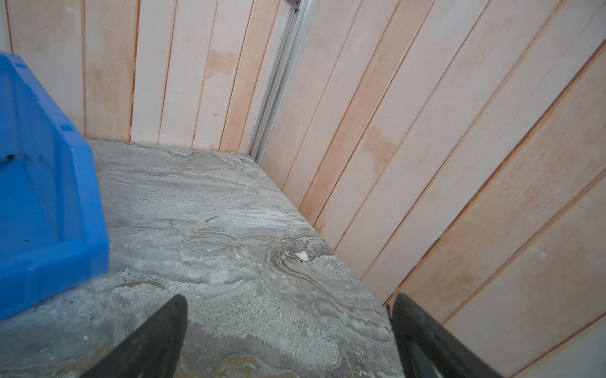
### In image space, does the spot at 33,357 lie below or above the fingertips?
below

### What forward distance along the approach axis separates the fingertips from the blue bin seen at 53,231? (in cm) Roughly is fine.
11 cm

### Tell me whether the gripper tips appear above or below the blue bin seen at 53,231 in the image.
below

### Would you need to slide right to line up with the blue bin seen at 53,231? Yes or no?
no

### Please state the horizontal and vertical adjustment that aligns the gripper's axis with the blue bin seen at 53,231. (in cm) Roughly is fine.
left 23 cm, then down 4 cm

